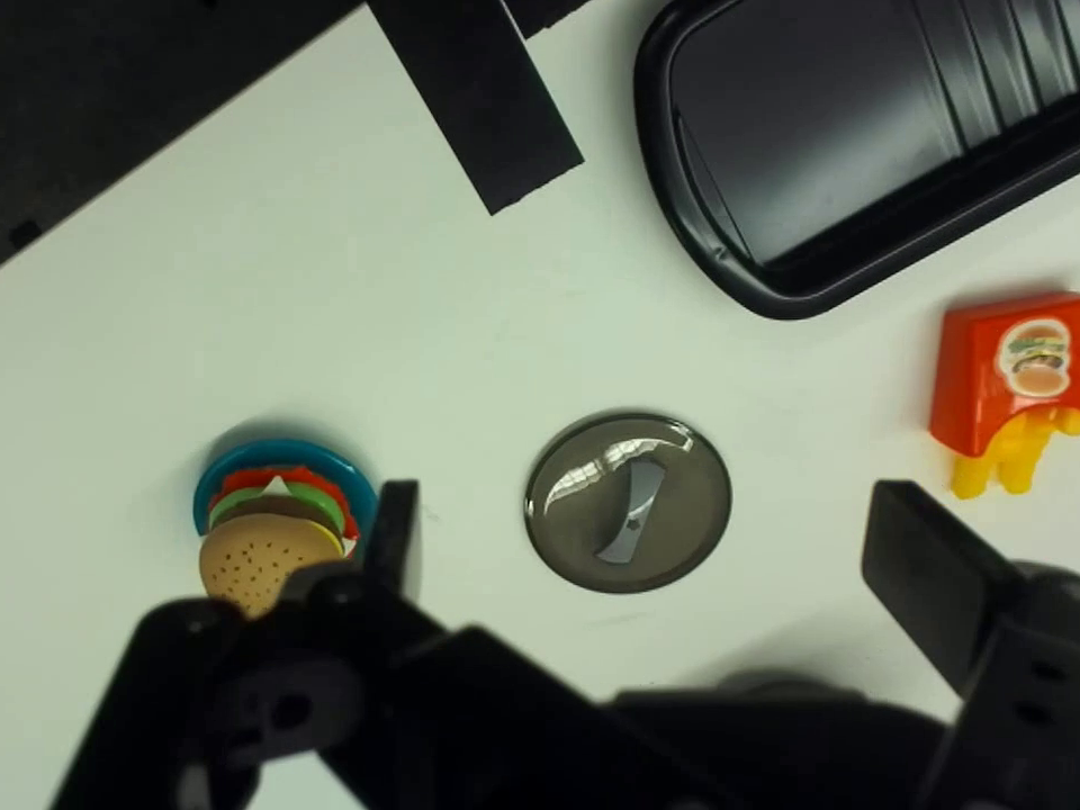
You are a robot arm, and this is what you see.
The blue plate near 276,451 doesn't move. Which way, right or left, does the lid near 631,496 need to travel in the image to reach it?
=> left
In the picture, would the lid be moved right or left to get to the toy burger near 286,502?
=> left
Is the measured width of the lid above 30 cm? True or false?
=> false
